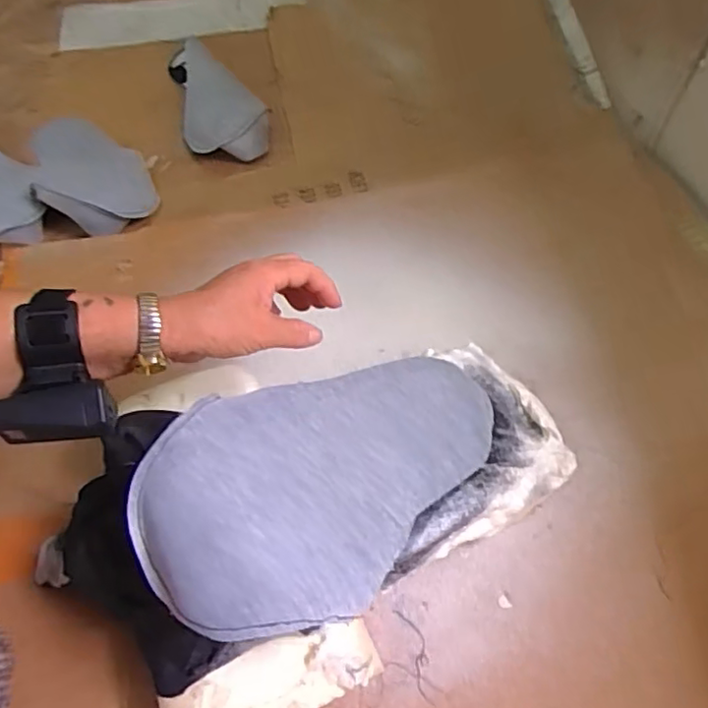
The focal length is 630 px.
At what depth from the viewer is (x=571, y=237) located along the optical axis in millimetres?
696

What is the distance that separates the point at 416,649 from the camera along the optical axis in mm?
498

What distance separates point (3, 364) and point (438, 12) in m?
0.943

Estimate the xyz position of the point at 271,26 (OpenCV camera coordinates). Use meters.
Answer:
(-0.135, -0.540, 1.031)

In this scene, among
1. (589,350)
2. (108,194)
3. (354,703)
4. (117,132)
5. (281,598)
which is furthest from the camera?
(117,132)

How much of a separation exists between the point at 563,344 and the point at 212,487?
393mm

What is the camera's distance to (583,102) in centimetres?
90.0

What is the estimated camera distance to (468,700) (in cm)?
47.9

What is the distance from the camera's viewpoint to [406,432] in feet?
1.565

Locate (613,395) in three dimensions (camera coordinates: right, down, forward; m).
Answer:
(0.250, 0.040, 0.604)

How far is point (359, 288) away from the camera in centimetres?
69.4

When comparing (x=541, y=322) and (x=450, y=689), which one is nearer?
(x=450, y=689)

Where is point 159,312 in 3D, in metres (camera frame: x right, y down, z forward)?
(-0.131, -0.028, 0.424)

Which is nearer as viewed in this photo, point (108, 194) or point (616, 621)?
point (616, 621)

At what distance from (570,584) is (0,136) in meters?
0.976

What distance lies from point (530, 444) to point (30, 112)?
889 mm

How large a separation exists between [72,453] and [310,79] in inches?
27.58

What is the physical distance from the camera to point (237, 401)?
46.3 cm

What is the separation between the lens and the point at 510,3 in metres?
1.042

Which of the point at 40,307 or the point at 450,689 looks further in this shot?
the point at 450,689

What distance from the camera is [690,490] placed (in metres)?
0.565

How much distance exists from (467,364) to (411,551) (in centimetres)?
18.3

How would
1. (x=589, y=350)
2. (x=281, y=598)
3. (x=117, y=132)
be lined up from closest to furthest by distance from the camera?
(x=281, y=598) < (x=589, y=350) < (x=117, y=132)
